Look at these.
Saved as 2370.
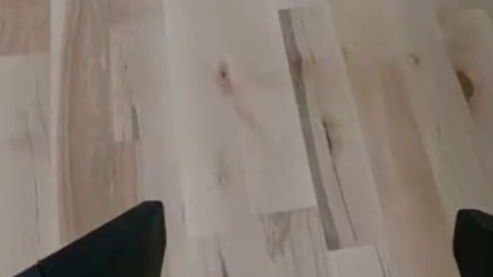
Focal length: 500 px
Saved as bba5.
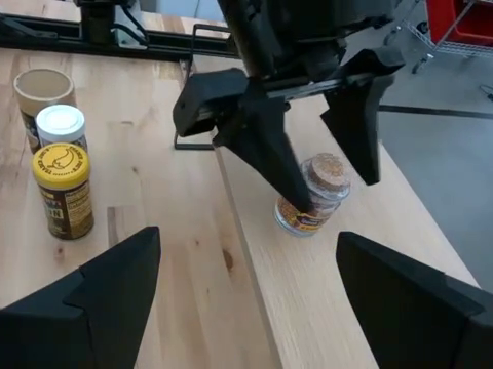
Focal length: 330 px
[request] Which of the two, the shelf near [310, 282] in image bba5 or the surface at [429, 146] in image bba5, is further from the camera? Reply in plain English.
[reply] It's the surface at [429, 146] in image bba5.
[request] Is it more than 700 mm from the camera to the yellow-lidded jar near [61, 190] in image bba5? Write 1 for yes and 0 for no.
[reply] 0
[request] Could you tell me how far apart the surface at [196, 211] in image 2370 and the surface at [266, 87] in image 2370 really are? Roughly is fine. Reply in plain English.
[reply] About 108 mm.
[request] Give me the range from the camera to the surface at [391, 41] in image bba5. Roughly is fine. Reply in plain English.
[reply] 3011 mm, roughly.
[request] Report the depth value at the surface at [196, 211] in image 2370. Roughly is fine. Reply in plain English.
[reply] 340 mm or so.
